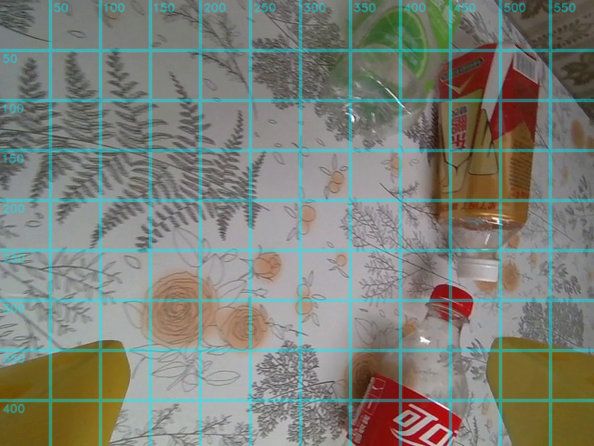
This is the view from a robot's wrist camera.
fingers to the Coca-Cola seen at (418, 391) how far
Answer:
16.4 centimetres.
